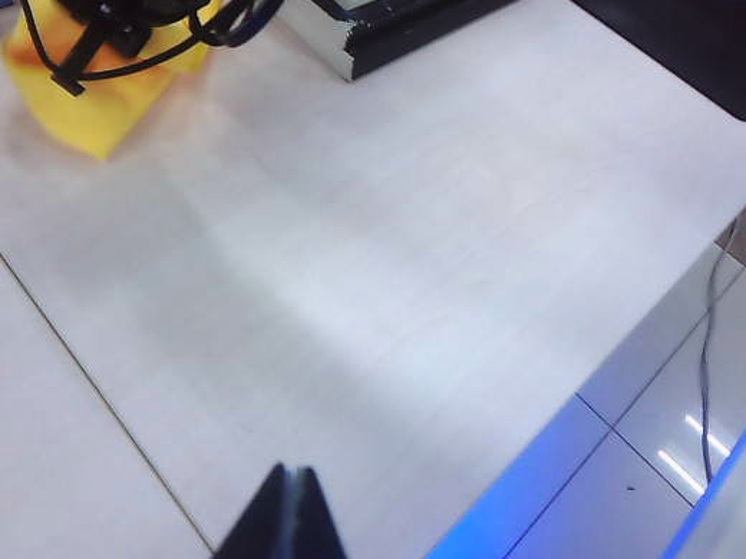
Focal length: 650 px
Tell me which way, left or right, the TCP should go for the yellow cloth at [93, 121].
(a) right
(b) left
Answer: b
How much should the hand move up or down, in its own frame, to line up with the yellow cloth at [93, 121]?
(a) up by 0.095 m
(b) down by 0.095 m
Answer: b
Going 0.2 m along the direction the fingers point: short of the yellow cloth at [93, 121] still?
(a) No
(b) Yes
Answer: b
